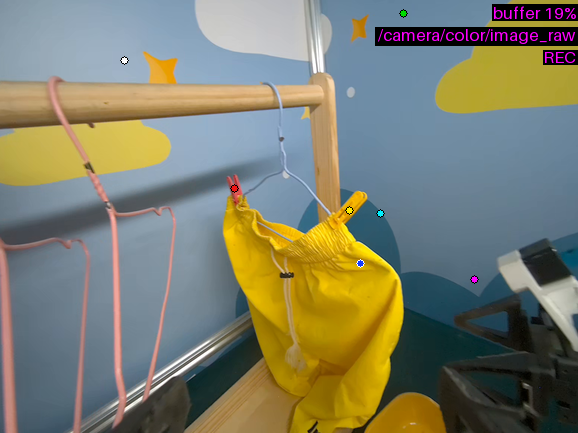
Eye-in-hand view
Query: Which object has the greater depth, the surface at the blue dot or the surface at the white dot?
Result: Farther: the surface at the white dot
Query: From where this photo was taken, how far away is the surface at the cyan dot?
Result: Somewhere near 740 millimetres.
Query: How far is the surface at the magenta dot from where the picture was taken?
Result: Close to 583 millimetres.
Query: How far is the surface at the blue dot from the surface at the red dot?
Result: I get 271 millimetres.
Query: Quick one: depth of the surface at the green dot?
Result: Somewhere near 542 millimetres.
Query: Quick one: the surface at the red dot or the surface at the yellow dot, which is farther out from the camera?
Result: The surface at the red dot lies farther out.
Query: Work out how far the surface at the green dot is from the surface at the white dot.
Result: The distance is about 544 millimetres.
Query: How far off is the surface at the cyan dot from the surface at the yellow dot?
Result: Somewhere around 472 millimetres.
